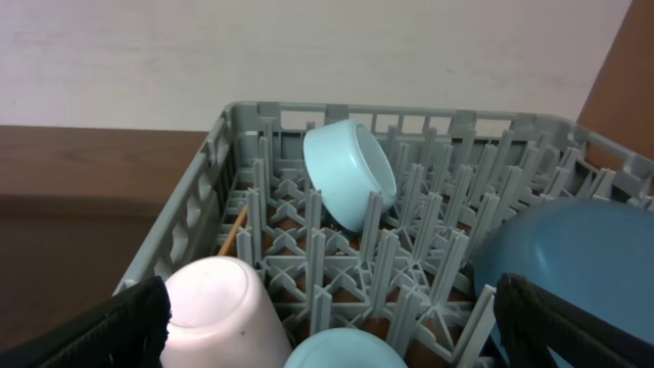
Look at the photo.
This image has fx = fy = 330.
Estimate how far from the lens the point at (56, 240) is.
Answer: 34 cm
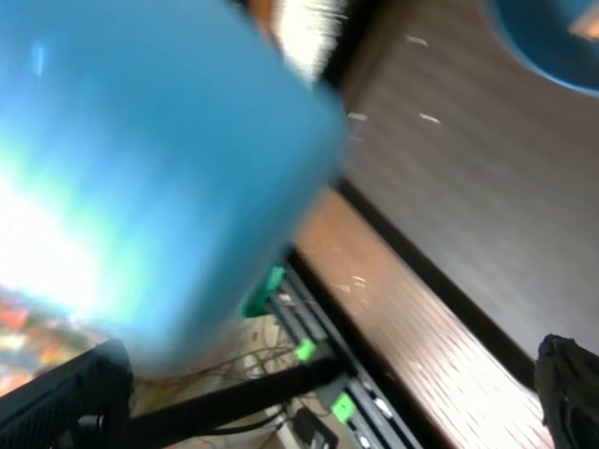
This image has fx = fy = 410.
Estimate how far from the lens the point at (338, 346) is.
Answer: 38 cm
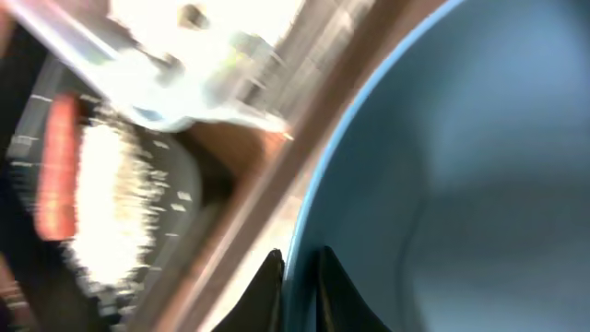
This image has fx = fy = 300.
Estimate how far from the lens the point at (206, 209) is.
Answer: 21 cm
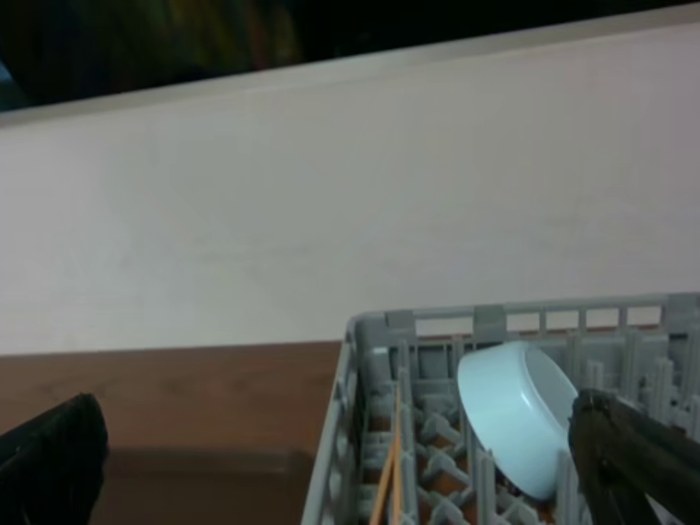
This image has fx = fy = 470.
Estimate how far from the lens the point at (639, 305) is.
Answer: 49 cm
